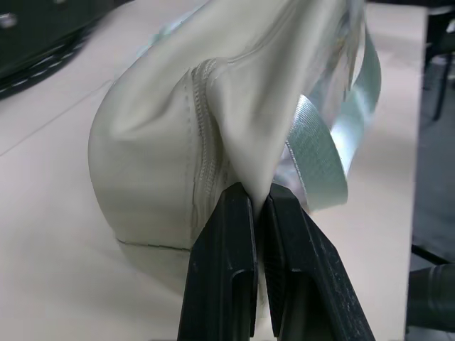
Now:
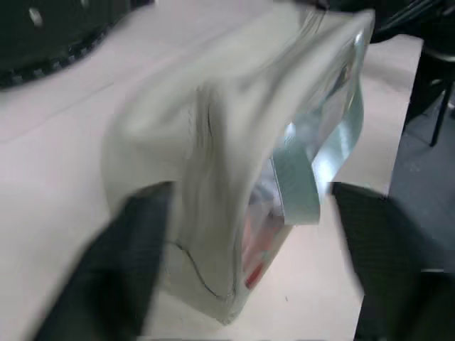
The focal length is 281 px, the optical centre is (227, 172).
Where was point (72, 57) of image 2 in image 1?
[55, 64]
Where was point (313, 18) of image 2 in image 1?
out of view
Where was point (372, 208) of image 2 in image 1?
on the gripper
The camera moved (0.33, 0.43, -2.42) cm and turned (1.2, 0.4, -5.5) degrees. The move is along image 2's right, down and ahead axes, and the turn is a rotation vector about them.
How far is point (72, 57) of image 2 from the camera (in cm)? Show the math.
Match in image 1: (55, 64)
Lens distortion: small
With the camera's turn undone = (55, 64) rotated by (-1.2, -0.4, 5.5) degrees = (65, 54)
Parallax in x = 65 - 72 = -7 px, too small to triangulate
Depth by eye: about 39.9 cm
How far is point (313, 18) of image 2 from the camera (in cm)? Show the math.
Match in image 1: out of view, so can't triangulate
Depth by eye: about 18.9 cm
